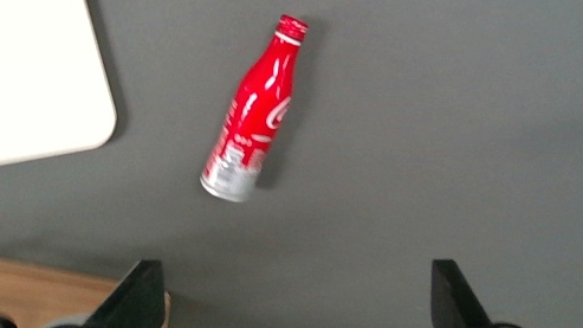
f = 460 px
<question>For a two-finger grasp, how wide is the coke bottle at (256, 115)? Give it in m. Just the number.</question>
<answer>0.051</answer>
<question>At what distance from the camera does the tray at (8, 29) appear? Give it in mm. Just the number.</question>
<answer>455</answer>
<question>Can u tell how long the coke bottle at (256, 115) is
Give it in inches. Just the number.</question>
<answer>7.4</answer>
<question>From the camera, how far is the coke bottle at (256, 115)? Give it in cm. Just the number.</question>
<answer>42.8</answer>
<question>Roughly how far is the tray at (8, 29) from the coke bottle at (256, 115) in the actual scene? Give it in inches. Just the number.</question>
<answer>10.6</answer>
